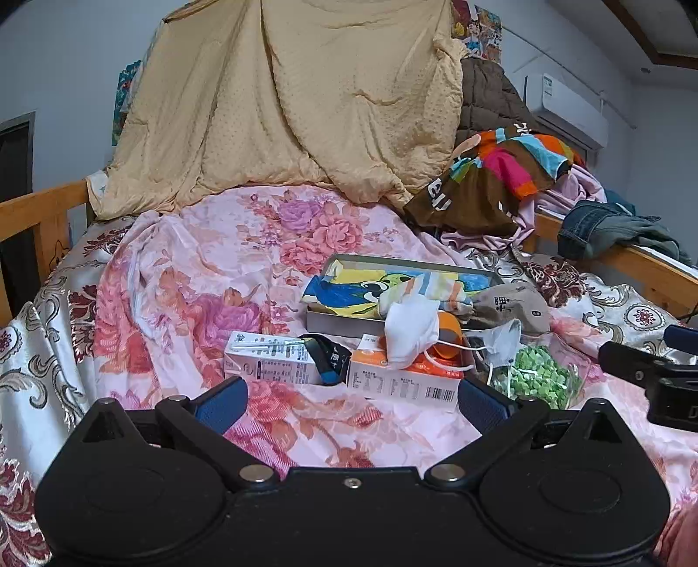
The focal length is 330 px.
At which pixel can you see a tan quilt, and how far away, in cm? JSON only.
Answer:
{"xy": [297, 105], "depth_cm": 93.8}

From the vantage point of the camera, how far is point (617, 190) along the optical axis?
76.00 inches

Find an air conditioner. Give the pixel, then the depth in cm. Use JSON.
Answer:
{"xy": [567, 114], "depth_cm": 134.4}

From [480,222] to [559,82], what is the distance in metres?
1.435

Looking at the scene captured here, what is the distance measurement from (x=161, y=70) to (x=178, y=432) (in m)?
1.329

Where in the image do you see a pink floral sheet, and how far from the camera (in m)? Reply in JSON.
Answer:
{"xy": [210, 271], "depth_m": 0.555}

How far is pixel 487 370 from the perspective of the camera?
0.318m

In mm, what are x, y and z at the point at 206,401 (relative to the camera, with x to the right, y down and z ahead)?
(-52, 35, 103)

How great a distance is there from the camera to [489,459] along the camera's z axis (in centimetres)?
6.4

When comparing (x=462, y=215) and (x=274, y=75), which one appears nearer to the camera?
(x=462, y=215)

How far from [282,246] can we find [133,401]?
57.9 cm

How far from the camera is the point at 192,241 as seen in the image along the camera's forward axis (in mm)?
564

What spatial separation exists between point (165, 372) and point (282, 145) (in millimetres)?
863

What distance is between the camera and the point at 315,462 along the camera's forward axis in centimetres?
22.3

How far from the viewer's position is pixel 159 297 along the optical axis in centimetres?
32.6

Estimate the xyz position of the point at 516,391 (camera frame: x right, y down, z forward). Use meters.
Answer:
(0.178, 0.098, 0.315)

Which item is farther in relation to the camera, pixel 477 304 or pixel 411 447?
pixel 477 304

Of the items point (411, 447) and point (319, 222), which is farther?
point (319, 222)

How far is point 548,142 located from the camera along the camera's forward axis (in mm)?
733

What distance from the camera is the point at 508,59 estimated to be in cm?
127.9
